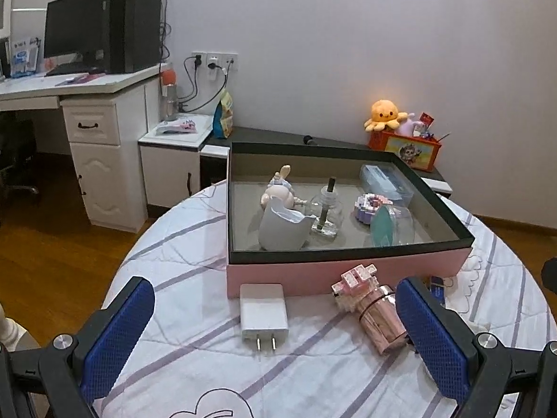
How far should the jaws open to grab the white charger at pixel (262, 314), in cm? 3.9
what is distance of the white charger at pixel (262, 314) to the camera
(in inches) 9.1
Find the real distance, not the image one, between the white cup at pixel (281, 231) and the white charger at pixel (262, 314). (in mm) 90
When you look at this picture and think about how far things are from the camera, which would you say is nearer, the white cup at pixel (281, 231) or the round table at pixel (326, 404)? round table
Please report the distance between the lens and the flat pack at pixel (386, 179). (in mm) 433
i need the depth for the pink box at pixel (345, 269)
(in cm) 26.1
